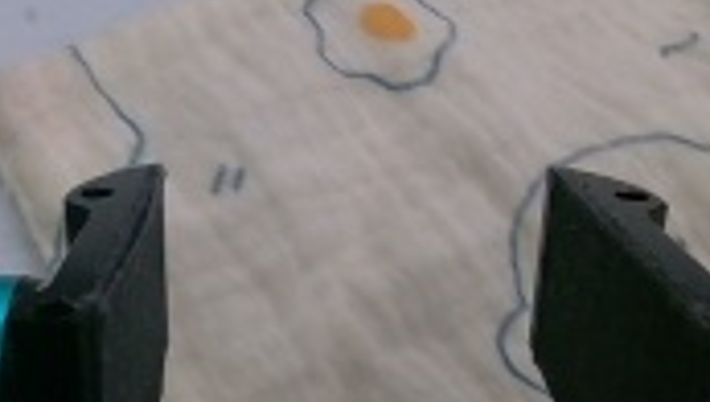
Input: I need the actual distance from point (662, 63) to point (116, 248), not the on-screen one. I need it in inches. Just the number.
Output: 5
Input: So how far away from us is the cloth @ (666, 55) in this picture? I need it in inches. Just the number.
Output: 7
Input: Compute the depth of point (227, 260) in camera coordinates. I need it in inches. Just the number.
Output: 5
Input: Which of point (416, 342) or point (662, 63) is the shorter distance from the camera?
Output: point (416, 342)
